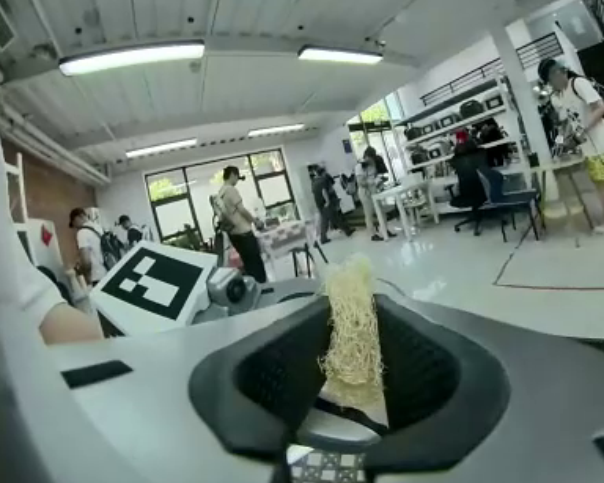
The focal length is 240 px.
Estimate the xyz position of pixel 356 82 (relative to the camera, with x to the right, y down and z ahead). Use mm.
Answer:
(902, -2862, 3596)

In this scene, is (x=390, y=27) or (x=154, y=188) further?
(x=154, y=188)

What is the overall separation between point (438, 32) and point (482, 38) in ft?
2.235

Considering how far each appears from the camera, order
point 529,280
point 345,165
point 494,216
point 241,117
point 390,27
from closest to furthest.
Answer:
1. point 529,280
2. point 390,27
3. point 494,216
4. point 241,117
5. point 345,165

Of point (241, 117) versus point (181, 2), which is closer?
point (181, 2)

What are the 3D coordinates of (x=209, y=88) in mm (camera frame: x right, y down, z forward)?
(-1390, -2028, 2876)

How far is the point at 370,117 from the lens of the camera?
4669mm

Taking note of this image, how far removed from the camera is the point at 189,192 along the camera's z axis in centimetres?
531.9

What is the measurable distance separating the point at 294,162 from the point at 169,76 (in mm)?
3258

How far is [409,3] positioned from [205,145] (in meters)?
4.893

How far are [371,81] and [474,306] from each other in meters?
4.115

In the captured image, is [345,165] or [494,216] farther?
[345,165]

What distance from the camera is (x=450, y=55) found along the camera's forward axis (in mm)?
2431

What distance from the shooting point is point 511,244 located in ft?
5.848

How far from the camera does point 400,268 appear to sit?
98.07 inches

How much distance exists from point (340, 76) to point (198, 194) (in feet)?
13.036

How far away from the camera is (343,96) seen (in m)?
4.175

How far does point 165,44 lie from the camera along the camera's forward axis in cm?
142.5

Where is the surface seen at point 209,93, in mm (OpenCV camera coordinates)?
(-1430, -2030, 2998)

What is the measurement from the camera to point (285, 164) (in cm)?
535.5

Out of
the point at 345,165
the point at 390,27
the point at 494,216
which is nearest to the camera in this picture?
the point at 390,27

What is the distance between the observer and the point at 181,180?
17.409 ft

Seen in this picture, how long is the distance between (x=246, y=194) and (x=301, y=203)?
1249mm
